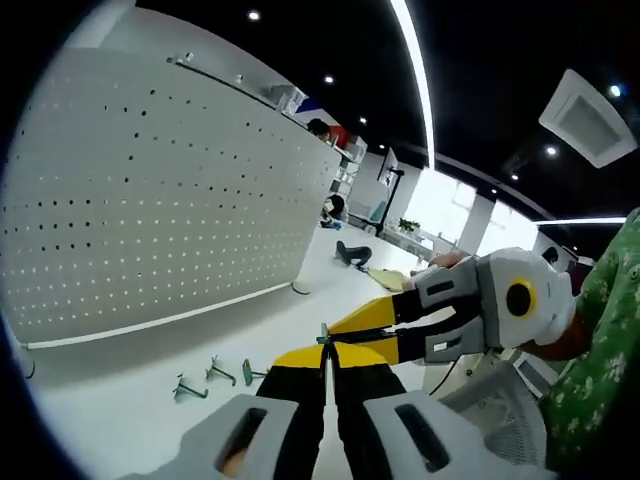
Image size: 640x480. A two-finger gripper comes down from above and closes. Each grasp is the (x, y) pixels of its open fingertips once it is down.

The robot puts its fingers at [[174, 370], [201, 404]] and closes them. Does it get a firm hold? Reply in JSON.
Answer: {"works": true}

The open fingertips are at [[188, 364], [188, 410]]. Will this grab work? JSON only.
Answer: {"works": false, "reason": "slips"}

